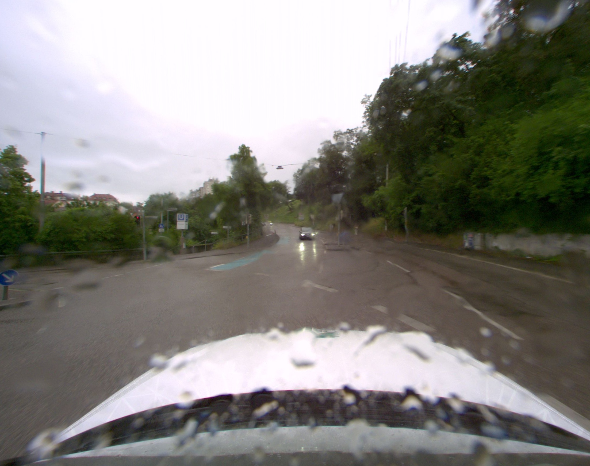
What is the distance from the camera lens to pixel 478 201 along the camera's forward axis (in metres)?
14.3

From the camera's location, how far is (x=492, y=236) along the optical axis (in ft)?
47.1

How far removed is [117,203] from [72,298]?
56.3ft

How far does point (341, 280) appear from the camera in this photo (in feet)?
25.8

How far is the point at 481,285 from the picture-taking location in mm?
6671

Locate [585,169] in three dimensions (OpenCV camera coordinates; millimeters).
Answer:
(9955, -2159, 8127)

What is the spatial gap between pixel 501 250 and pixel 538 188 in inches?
222

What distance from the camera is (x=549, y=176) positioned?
328 inches

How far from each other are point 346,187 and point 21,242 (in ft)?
143

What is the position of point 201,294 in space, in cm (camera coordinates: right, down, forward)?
(-238, 156, 694)

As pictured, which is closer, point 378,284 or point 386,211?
point 378,284

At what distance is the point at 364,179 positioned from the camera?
43925 millimetres

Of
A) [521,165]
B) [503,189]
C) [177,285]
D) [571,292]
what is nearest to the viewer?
[571,292]

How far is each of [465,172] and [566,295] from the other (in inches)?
445

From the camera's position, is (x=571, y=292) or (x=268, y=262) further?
(x=268, y=262)

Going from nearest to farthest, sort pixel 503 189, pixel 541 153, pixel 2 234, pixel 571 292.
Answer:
pixel 571 292, pixel 541 153, pixel 503 189, pixel 2 234

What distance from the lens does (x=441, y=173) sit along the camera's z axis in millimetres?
14405

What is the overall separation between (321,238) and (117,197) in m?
19.7

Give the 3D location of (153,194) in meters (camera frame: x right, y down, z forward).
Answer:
(-37.50, -10.18, 72.82)

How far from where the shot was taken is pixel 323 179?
4696 centimetres

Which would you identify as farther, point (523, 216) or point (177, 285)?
point (523, 216)

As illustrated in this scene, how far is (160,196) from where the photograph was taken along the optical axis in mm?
72784

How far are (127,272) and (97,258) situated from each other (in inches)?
345
